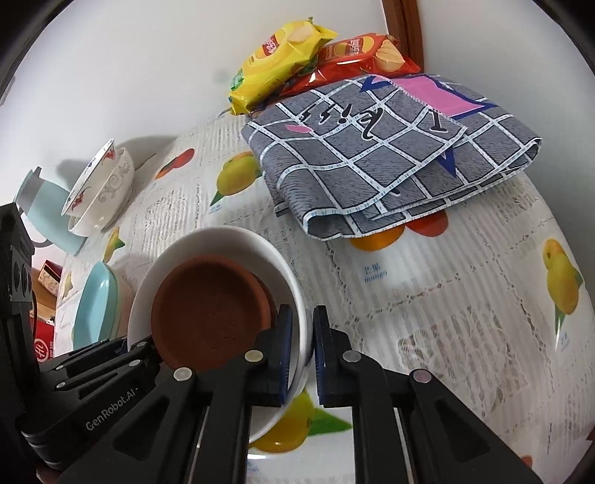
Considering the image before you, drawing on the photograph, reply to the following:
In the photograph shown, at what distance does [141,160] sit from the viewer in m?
0.390

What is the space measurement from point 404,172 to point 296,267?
0.106 metres

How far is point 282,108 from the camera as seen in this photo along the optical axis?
21.2 cm

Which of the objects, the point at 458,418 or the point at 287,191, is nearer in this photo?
the point at 458,418

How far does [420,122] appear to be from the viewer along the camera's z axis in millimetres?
165

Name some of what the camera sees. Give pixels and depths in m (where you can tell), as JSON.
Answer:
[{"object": "white bowl", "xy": [223, 238], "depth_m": 0.133}, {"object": "folded grey checked cloth", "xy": [372, 156], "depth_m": 0.164}, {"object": "pale blue jug", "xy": [48, 212]}]

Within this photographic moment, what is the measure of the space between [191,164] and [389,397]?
0.351m

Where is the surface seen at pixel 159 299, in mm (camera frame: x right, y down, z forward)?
(-82, 26, 112)

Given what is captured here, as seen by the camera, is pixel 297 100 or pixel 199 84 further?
pixel 199 84

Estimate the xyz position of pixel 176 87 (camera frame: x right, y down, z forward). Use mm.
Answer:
(-240, -316, 301)

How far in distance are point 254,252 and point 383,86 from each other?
0.687 ft

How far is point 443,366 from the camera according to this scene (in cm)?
11.2

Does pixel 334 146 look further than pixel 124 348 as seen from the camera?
Yes

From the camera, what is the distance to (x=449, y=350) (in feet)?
0.378

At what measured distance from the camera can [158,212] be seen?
0.264 metres

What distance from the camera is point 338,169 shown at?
16.2cm

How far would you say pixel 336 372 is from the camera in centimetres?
7.2

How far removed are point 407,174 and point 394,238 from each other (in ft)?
0.158
